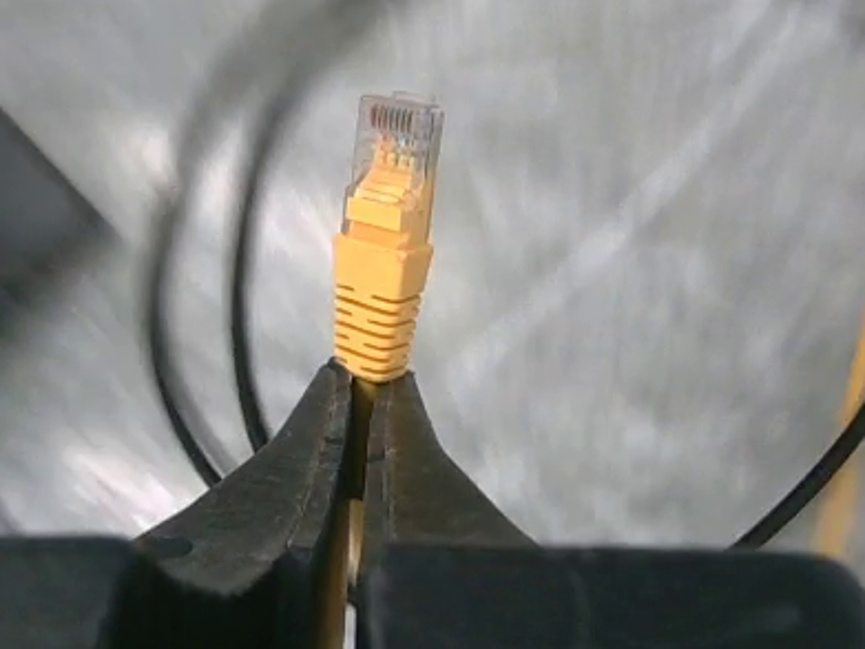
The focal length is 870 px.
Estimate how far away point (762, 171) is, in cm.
32.9
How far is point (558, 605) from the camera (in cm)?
3.3
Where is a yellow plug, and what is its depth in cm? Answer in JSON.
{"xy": [383, 251], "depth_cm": 12.9}
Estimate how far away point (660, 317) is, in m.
0.327
